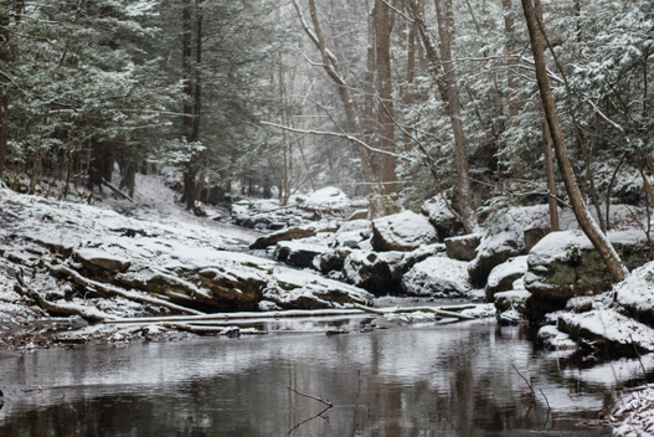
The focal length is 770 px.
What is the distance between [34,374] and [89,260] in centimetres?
621

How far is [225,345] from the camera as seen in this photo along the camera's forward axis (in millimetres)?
12915

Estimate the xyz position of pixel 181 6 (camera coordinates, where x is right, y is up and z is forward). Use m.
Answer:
(-5.54, 8.07, 28.90)

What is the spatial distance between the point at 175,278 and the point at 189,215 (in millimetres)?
14316

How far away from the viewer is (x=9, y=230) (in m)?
16.3

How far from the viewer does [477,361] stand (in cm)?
1054

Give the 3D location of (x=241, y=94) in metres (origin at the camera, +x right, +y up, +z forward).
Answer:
(-3.54, 5.08, 31.44)

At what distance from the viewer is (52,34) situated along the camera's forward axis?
18684 millimetres

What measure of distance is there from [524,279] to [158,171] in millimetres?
25070

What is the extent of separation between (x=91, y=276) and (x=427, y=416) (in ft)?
32.6

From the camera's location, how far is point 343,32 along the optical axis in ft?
138

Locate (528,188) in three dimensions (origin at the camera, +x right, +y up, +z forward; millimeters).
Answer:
(4629, 711, 18412)

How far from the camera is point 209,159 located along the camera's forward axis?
3249 cm

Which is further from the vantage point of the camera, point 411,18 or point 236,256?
point 411,18

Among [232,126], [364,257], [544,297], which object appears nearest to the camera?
[544,297]

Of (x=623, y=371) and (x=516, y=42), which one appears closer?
(x=623, y=371)

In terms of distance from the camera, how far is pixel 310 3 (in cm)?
2502

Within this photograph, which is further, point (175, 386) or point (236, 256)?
point (236, 256)

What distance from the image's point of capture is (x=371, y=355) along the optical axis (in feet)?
37.2

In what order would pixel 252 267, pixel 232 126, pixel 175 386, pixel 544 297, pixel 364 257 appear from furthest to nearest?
pixel 232 126, pixel 364 257, pixel 252 267, pixel 544 297, pixel 175 386

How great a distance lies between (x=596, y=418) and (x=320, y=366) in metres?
4.11

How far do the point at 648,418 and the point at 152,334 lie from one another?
31.1 feet

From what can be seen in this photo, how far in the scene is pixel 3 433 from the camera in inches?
259
